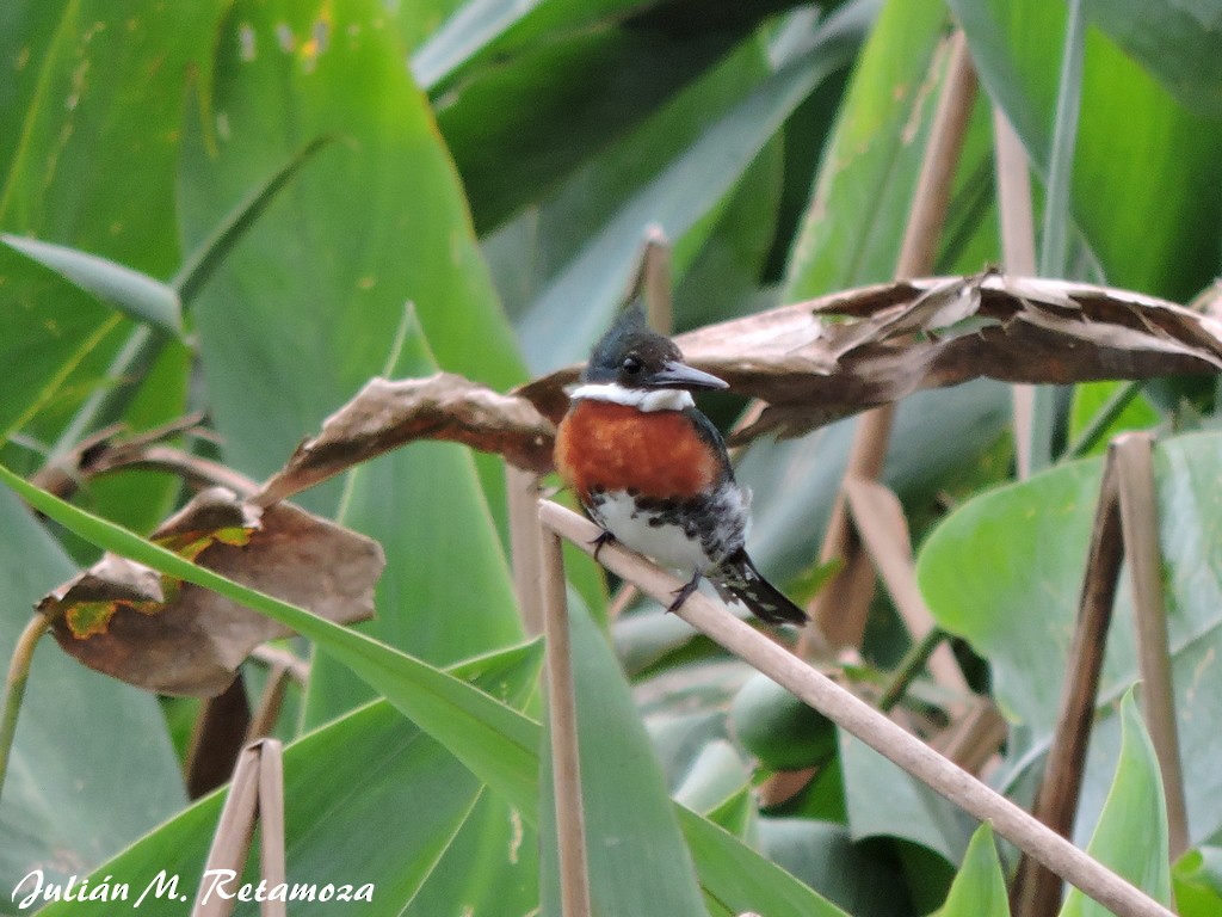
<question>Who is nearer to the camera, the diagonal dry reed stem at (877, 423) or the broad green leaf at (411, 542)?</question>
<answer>the broad green leaf</answer>
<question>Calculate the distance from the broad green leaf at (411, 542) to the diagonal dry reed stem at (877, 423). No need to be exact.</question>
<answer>about 36 centimeters</answer>
